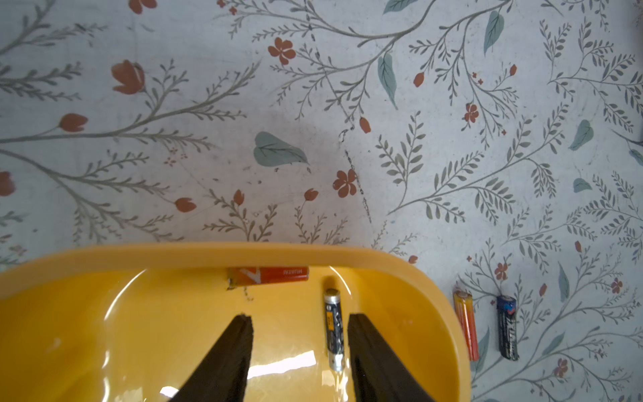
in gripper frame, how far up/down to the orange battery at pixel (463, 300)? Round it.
4 cm down
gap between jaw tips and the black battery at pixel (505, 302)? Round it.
approximately 16 cm
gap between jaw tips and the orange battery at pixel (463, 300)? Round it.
approximately 13 cm
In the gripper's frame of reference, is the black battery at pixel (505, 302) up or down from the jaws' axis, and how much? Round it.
5 cm down
